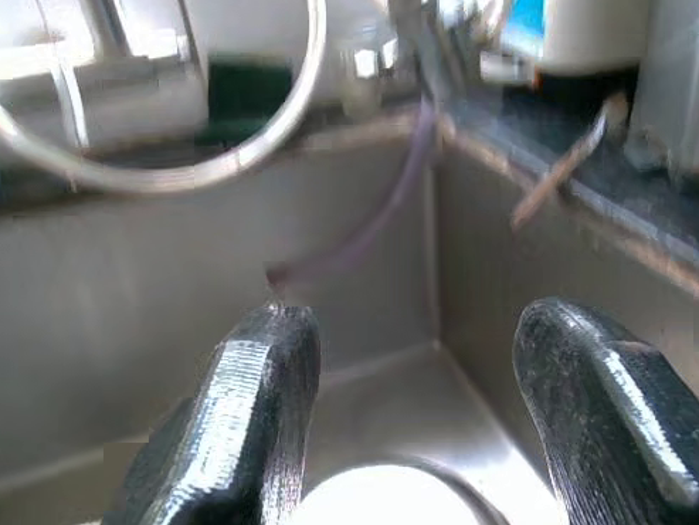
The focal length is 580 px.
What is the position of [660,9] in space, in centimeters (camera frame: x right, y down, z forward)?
(15.4, -12.6, 27.2)

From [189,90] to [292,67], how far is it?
0.251 feet

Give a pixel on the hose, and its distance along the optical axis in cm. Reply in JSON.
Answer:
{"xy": [363, 234], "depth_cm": 45.5}

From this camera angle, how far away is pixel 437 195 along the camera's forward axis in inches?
17.34

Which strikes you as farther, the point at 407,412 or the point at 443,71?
the point at 407,412

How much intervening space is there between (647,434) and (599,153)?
28.6 cm

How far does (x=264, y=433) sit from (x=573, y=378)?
4.3 cm

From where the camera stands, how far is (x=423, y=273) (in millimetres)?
491

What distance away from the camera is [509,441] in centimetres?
42.7

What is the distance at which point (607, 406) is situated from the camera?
6.5 cm

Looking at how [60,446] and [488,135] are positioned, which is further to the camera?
[60,446]

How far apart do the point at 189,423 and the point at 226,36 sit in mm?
393

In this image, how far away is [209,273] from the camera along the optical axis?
1.429ft

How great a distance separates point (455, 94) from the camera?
280mm

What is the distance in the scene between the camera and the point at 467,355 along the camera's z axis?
0.467 m

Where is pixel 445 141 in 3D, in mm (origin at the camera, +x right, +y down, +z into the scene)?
(70, -86, 402)

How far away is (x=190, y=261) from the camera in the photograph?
1.403 ft

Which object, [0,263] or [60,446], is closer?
[0,263]
